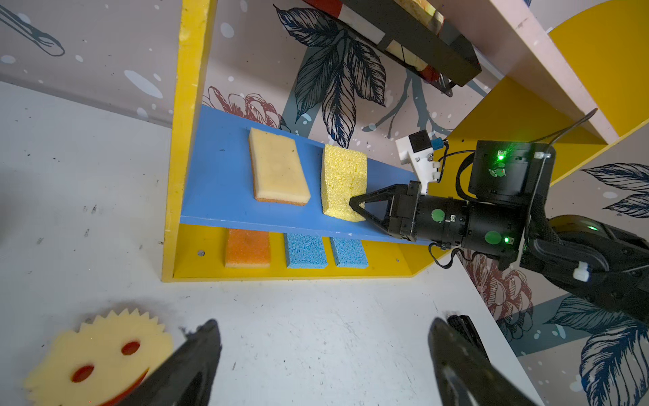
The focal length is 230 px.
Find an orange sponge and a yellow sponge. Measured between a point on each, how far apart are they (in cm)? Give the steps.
Orange sponge: at (248, 244), depth ≈ 36.9 cm
Yellow sponge: at (343, 162), depth ≈ 37.3 cm
Offset across the image ≈ 19.7 cm
Depth offset = 37.3 - 36.9 = 0.4 cm
Straight-line distance = √(offset across the image² + depth offset²) = √(19.7² + 0.4²) = 19.7 cm
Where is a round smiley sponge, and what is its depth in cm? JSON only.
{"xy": [98, 362], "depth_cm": 21.5}
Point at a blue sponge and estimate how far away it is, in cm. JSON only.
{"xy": [348, 248], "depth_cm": 47.9}
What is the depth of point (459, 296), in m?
0.602
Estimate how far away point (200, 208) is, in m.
0.242
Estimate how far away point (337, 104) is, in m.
0.585
